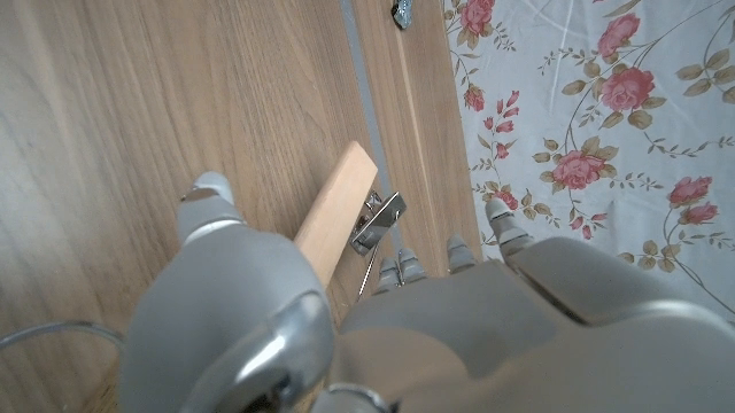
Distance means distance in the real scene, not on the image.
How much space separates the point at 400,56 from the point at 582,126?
0.943 ft

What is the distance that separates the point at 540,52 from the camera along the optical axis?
0.388 meters

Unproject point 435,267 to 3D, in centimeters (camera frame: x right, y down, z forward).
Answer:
(11.5, 7.8, 39.4)

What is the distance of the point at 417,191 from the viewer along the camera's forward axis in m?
0.369

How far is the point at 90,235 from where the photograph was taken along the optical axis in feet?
0.453

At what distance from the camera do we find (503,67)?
1.391ft

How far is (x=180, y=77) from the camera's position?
171mm

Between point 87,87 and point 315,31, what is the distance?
0.185 m

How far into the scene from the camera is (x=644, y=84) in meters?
0.328

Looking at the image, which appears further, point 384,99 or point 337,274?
point 384,99

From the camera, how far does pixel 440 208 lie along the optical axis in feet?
1.360

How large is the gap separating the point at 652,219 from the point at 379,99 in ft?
1.359

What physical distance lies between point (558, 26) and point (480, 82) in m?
0.117

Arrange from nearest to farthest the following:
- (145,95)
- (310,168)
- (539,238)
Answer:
(145,95)
(310,168)
(539,238)

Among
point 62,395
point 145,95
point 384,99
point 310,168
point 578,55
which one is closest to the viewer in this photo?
point 62,395

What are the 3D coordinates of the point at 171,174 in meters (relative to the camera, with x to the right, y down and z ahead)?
(-0.122, -0.023, 0.165)

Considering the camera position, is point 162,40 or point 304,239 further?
point 162,40

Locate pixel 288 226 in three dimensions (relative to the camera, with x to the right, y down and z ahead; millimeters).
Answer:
(-63, 11, 222)

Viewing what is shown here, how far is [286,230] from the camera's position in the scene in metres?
0.220

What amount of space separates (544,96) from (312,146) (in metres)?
0.382

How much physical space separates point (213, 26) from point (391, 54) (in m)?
0.227

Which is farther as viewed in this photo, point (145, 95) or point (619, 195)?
point (619, 195)

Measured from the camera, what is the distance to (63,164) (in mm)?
133
